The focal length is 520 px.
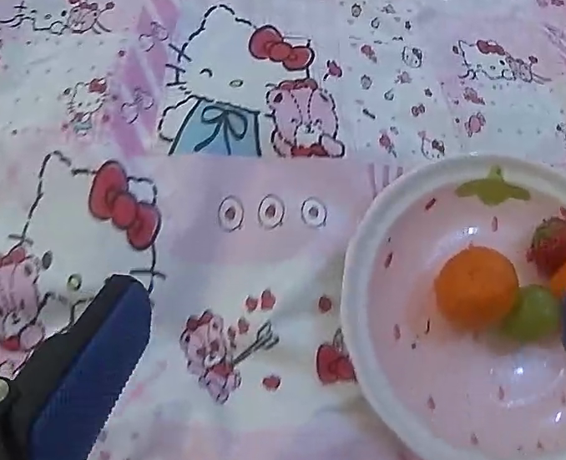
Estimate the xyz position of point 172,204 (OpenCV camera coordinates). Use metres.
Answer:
(-0.058, -0.012, 0.268)

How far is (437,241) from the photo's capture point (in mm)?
291

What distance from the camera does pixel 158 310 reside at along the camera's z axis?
0.256m

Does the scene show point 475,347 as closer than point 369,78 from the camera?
Yes

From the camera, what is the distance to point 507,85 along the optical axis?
1.113ft

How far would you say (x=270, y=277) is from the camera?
268 mm

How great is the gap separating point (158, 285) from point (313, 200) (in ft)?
0.313

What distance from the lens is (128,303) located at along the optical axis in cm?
10.6

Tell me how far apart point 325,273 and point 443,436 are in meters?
0.104

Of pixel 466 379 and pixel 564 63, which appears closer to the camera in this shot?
pixel 466 379

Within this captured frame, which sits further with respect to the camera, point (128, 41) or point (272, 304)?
point (128, 41)

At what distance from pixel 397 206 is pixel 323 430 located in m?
0.128

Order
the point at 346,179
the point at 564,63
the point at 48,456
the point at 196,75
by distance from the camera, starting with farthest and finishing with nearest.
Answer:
the point at 564,63 > the point at 196,75 > the point at 346,179 > the point at 48,456

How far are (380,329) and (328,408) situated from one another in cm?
5.2

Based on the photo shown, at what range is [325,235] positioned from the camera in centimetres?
27.5

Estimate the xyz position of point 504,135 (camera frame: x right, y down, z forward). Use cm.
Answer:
(14.6, -6.0, 31.4)

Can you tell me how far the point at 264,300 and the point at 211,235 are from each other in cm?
4.4

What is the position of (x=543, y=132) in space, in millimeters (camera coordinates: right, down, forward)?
(180, -64, 318)

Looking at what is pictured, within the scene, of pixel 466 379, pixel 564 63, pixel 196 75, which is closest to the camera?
pixel 466 379

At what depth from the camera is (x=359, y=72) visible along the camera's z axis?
0.332 m

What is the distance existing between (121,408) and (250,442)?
0.200 ft

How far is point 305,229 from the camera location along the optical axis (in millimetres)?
276

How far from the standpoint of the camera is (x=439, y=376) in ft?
0.844
